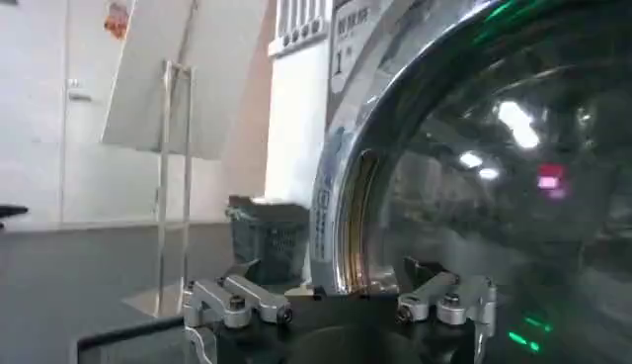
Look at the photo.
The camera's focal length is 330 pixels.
Query: What's the camera's distance to point <433, 342> in mm?
Result: ~122 millimetres
